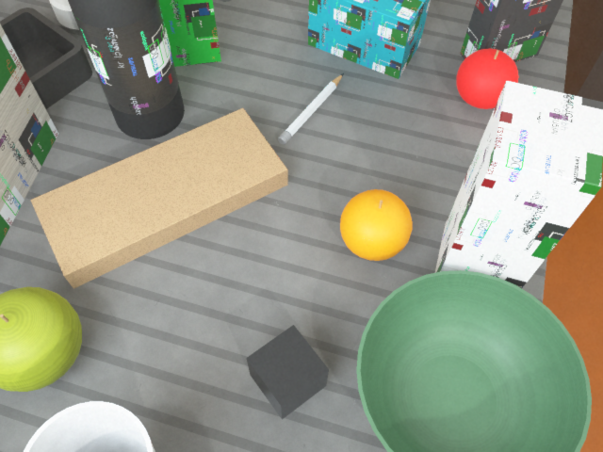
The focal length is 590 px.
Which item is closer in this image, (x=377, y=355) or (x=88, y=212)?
(x=377, y=355)

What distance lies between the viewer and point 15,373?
1.466ft

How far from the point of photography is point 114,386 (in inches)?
19.75

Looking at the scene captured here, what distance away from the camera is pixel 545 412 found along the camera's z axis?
0.468 meters

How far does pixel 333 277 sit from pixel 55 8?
46.7 cm

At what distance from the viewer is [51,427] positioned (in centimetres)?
38.0

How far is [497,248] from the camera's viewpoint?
45.9cm

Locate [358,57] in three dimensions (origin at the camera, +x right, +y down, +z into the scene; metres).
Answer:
(0.067, -0.197, 0.690)

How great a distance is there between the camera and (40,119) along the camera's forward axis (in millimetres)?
601

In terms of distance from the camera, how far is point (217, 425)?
0.486 m

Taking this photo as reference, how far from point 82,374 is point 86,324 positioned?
1.79 inches

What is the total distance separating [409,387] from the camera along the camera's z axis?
0.498 meters

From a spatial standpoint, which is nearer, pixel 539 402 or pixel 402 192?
pixel 539 402

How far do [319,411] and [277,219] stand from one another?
19.1 cm

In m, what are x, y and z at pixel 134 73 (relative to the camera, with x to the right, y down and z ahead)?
(-0.157, -0.143, 0.556)

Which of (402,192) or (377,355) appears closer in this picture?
(377,355)

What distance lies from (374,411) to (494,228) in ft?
0.550

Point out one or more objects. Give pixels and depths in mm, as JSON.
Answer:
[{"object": "block", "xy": [287, 371], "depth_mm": 462}, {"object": "bowl", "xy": [471, 369], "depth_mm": 507}, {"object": "box", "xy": [157, 196], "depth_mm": 567}]
